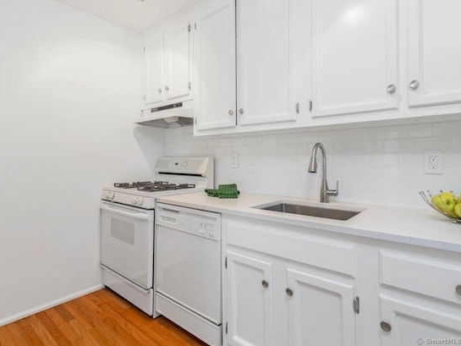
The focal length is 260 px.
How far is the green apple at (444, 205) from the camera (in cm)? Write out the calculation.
Opposite edges: (431, 201), (457, 201)
Actual size ≈ 11.1 cm
Apparent size = 457 - 431 = 26 px
Distance from the camera = focal length × actual size / apparent size = 260 × 11.1 / 26 = 111.0 cm
